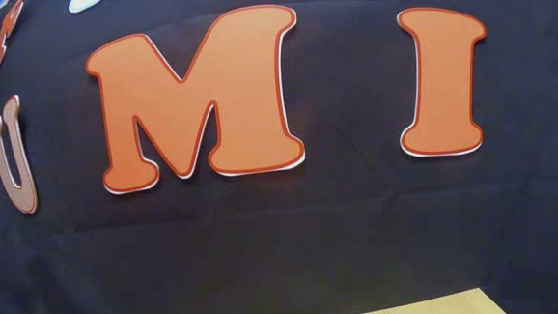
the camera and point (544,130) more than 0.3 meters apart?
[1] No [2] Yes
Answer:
2
